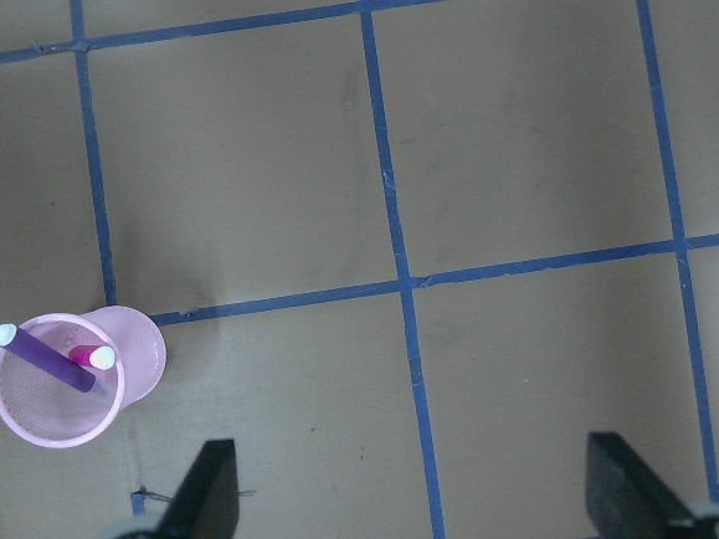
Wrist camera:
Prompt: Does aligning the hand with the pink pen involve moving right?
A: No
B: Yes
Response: A

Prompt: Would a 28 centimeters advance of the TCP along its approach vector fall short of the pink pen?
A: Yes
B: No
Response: B

